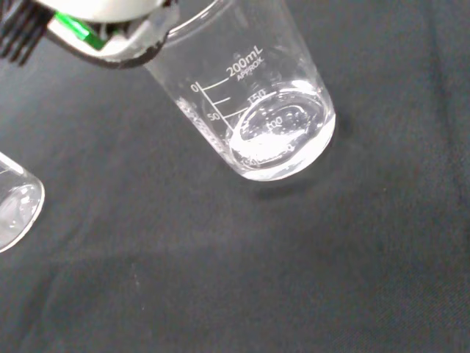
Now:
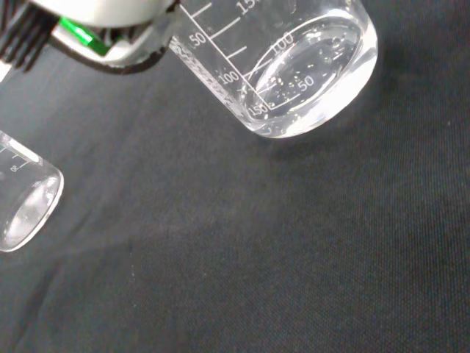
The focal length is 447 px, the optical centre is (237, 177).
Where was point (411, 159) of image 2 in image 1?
[359, 212]
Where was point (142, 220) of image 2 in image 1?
[138, 236]
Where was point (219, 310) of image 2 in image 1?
[220, 315]
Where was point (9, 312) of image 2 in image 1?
[7, 311]
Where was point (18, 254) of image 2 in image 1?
[4, 257]
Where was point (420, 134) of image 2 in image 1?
[365, 195]
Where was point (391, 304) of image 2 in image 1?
[347, 313]
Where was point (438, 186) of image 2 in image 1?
[377, 234]
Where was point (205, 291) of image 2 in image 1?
[206, 300]
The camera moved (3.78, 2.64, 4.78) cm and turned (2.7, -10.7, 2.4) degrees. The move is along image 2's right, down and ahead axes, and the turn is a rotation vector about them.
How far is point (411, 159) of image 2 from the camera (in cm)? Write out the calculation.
Same point in image 1: (359, 212)
Lens distortion: small
Corrected for the turn = (359, 212) rotated by (-2.7, 10.7, -2.4) degrees = (458, 229)
Shift in y = 229 - 159 = 70 px
Pixels from centre = 229 - 177 = 52 px
Depth = (focal length * move down - pixels from centre * move ahead) / shift = (447 * 2.64 - 52 * 4.78) / 70 = (1180.08 - 248.56) / 70 = 931.52 / 70 = 13.3 cm
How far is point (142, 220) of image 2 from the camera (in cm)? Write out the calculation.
Same point in image 1: (138, 236)
Lens distortion: small
Corrected for the turn = (138, 236) rotated by (-2.7, 10.7, -2.4) degrees = (226, 258)
Shift in x = 226 - 142 = 84 px
Pixels from centre = 226 - 237 = -11 px
Depth = (focal length * move right - pixels from centre * move ahead) / shift = (447 * 3.78 - (-11) * 4.78) / 84 = (1689.66 - (-52.58)) / 84 = 1742.24 / 84 = 20.7 cm
